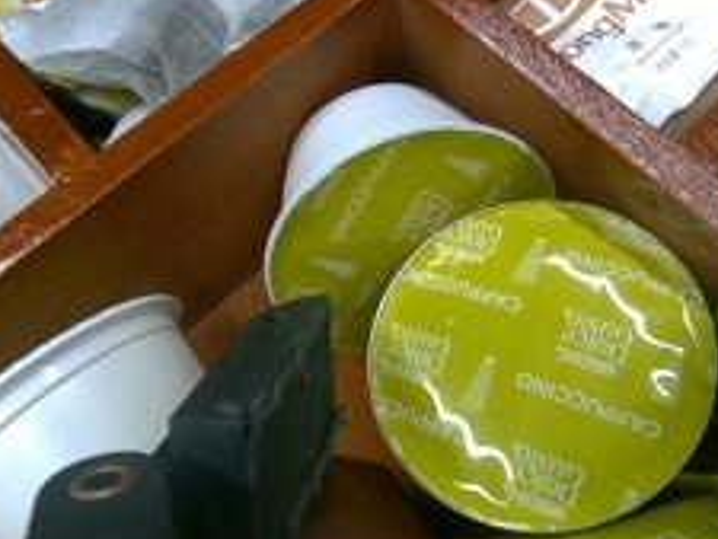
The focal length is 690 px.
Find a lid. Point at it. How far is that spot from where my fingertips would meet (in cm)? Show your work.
Where the fingertips would meet: at (519, 349), depth ≈ 11.2 cm
Lid: at (544, 352), depth ≈ 10.3 cm
Ahead = object depth - fingertip depth = 10.3 - 11.2 = -0.9 cm
Right of the fingertips ≈ 0.3 cm
Down from the fingertips ≈ 0.0 cm
Total distance = √(ahead² + right² + down²) = √((-0.9)² + 0.3² + 0.0²) = 0.9 cm
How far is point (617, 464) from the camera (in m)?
0.10
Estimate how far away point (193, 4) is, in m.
0.12
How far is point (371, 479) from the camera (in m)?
0.10
